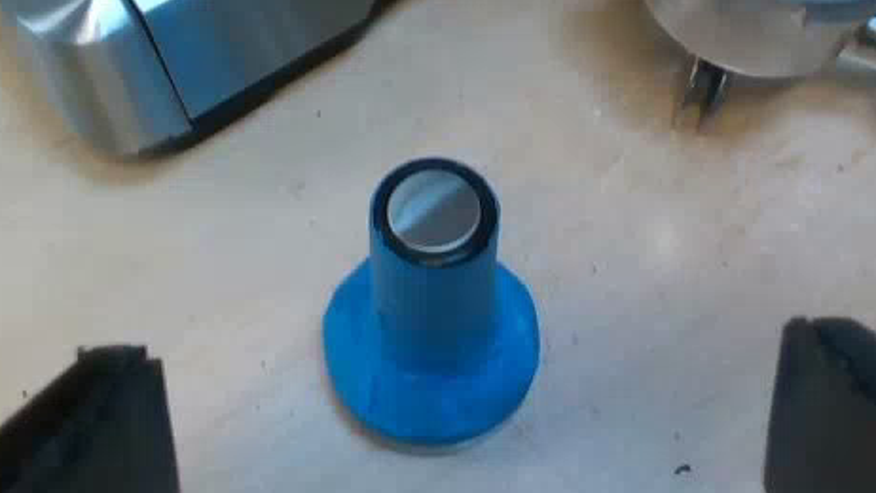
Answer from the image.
I need the width of the blue tamper. [centimeters] Number only. 4.6
